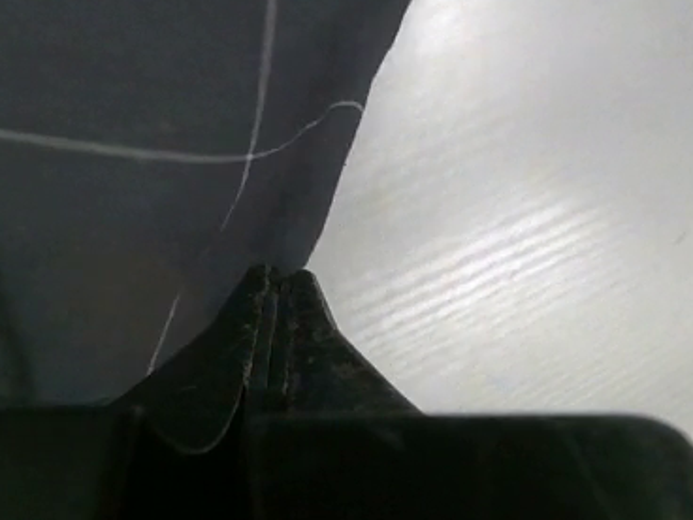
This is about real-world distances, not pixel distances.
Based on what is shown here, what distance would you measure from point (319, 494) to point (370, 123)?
0.672 feet

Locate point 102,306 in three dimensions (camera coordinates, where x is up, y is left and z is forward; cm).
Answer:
(-1.3, 7.0, 21.0)

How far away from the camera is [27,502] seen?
3.2 cm

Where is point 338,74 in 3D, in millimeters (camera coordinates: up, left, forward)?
(58, 3, 228)

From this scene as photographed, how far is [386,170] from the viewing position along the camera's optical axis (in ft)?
0.761

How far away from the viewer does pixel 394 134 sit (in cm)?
23.2

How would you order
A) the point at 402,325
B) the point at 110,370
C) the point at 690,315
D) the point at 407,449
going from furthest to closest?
the point at 690,315, the point at 402,325, the point at 110,370, the point at 407,449

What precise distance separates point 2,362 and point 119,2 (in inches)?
4.30

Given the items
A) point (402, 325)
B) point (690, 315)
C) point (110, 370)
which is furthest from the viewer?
point (690, 315)

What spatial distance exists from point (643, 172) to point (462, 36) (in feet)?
0.256

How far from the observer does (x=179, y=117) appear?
0.700ft

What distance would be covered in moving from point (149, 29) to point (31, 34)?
3.4cm

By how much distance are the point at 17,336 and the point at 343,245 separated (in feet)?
0.323

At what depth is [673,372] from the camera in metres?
0.258

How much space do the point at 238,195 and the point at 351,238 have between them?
0.038 m

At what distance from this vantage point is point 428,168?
0.771ft

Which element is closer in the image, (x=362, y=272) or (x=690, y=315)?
(x=362, y=272)

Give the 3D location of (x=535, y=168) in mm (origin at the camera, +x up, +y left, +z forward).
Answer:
(30, -62, 244)

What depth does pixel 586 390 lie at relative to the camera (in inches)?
9.85

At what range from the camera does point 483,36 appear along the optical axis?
23.8cm

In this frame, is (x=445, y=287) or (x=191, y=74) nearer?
(x=191, y=74)

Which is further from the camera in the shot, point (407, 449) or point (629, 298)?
point (629, 298)

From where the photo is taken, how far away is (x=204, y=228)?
8.50 inches
